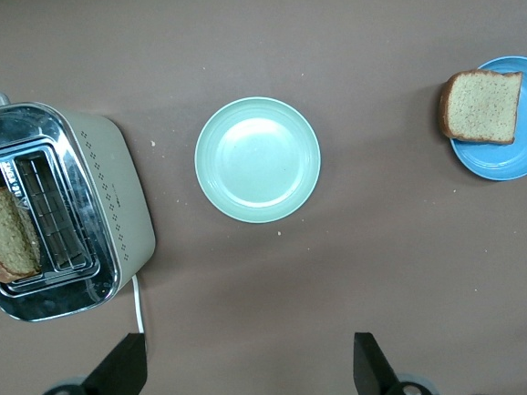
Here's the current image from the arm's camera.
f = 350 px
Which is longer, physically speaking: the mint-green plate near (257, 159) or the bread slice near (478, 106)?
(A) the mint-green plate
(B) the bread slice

(A)

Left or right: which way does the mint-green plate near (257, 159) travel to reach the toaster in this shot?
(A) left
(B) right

(A)

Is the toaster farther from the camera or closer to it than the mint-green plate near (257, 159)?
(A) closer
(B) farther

(A)

